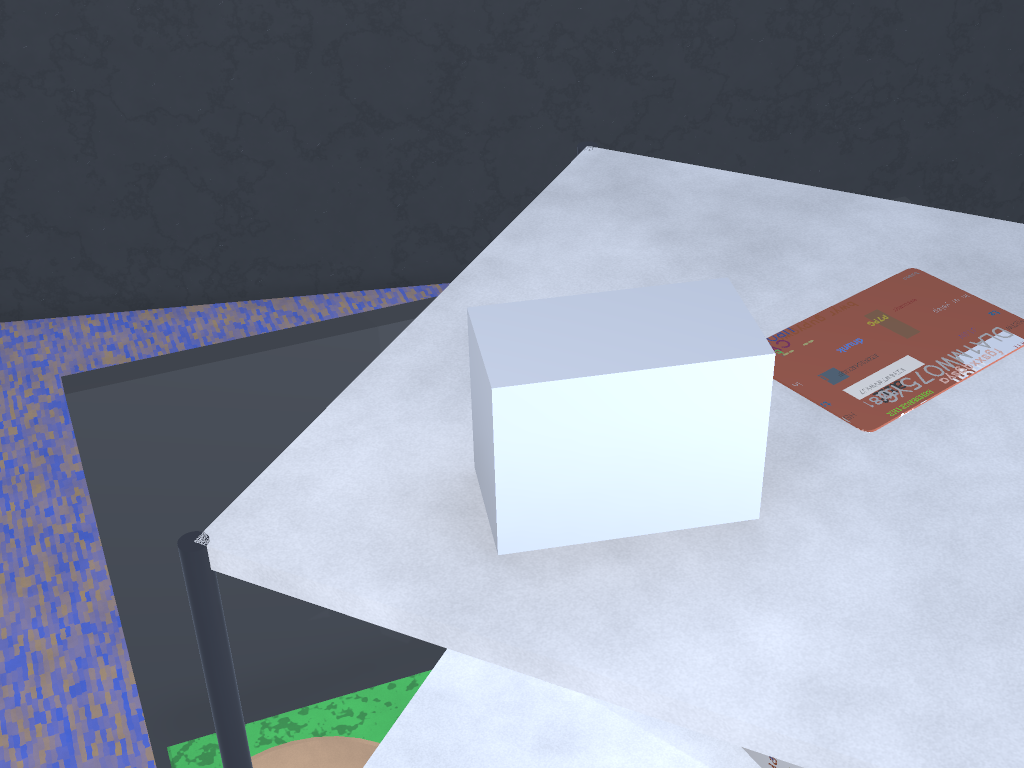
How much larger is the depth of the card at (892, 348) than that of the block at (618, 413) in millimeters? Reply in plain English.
94 millimetres, approximately.
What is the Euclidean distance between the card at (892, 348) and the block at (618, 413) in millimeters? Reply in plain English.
~133 millimetres
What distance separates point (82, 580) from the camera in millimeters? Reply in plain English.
Depth: 2375 millimetres.
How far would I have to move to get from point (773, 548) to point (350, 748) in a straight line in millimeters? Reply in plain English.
Roughly 551 millimetres in a straight line.
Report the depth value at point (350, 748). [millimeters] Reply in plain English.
861 millimetres, roughly.
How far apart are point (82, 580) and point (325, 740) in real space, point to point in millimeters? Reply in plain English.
My estimate is 1637 millimetres.
